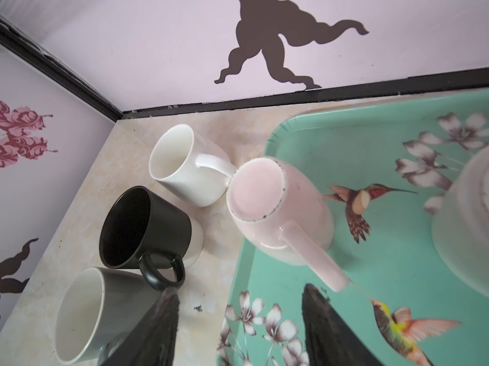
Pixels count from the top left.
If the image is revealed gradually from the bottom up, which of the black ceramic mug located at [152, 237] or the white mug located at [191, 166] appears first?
The black ceramic mug

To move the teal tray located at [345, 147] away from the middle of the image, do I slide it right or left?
Right

